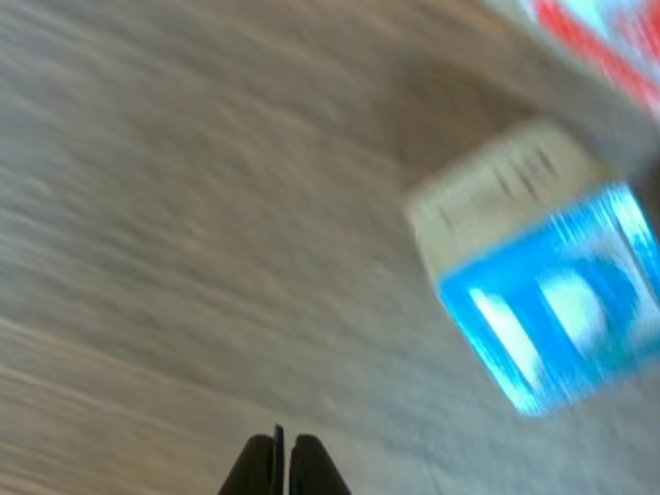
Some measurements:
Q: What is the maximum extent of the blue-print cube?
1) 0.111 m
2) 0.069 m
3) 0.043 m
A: 3) 0.043 m
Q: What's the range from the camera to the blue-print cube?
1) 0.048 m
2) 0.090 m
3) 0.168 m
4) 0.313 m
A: 2) 0.090 m
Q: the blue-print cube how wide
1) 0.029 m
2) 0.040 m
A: 1) 0.029 m
